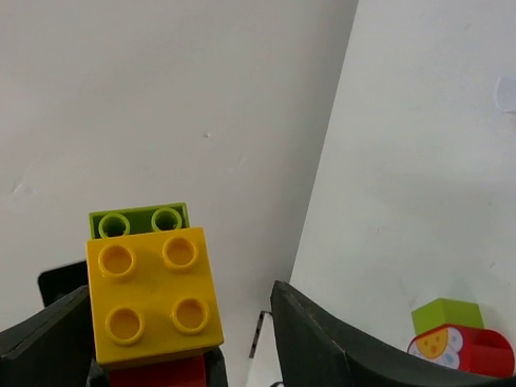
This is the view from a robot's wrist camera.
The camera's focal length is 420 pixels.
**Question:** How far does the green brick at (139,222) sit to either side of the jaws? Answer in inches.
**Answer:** That's 0.5 inches left.

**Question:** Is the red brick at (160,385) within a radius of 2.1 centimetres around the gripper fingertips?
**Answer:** no

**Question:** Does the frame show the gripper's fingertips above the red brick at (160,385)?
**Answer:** Yes.

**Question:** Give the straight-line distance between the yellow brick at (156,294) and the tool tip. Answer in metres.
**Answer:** About 0.043 metres.

